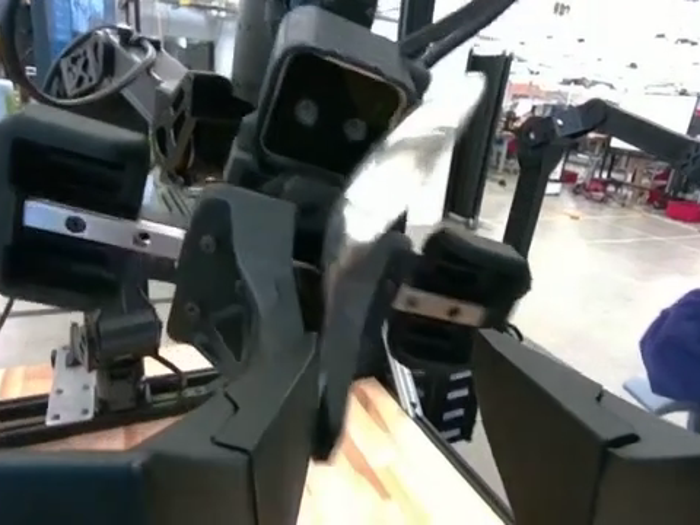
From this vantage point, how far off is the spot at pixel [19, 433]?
Roughly 542 mm.

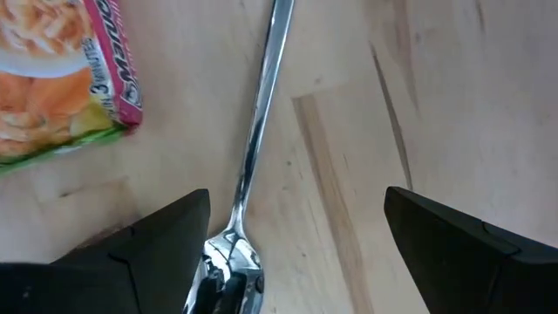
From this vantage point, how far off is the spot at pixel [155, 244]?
Roughly 67 mm.

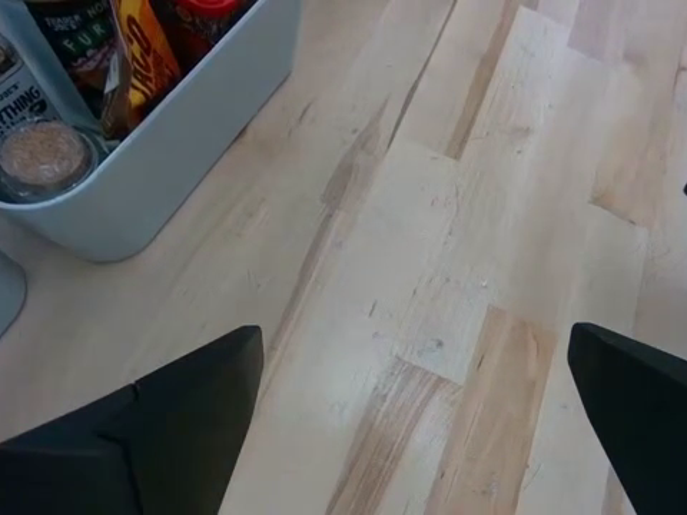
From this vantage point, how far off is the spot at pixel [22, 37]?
Roughly 190 mm.

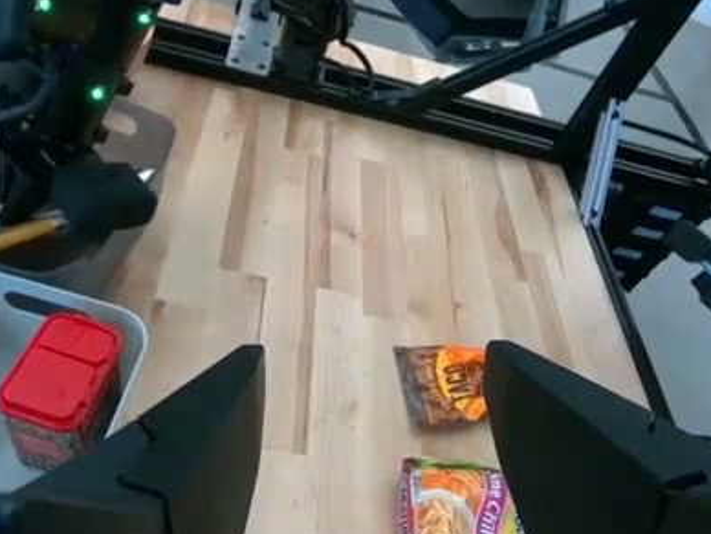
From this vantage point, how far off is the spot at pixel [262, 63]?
Roughly 690 mm.

